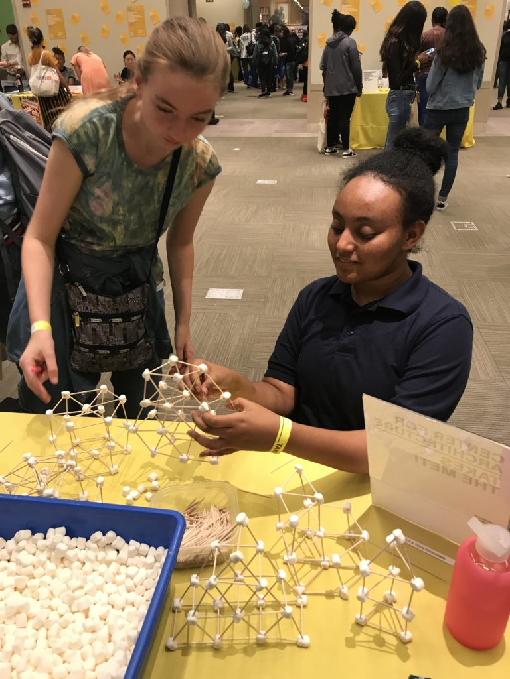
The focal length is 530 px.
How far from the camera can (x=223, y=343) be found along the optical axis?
2908 mm

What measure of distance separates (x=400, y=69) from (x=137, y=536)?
5.32 m

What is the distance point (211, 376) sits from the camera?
1.14m

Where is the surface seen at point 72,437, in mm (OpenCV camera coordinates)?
(-392, 212, 1140)

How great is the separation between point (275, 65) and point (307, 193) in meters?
8.41

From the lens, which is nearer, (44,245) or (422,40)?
(44,245)

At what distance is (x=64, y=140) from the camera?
1134 mm

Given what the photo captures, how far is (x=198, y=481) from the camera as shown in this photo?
1.04m

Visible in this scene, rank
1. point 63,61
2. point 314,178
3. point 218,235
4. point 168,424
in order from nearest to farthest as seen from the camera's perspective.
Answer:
point 168,424, point 218,235, point 314,178, point 63,61

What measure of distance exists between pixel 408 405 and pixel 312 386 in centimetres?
28

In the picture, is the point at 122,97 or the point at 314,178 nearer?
the point at 122,97

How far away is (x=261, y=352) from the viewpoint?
111 inches

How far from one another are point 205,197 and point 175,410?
25.8 inches

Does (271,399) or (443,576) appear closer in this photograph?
(443,576)

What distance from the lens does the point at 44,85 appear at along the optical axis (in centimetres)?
616

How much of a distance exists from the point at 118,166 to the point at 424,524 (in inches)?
39.0

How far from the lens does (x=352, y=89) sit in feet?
20.5

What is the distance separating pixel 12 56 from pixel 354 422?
989 centimetres

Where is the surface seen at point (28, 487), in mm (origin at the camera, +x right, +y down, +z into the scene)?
(-418, 274, 979)

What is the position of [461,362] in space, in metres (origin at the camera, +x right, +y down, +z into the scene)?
(0.42, 0.05, 1.07)

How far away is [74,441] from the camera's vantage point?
1.13m

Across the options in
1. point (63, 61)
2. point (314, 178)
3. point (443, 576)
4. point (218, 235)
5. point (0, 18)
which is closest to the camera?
point (443, 576)

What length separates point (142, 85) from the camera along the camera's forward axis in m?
1.14
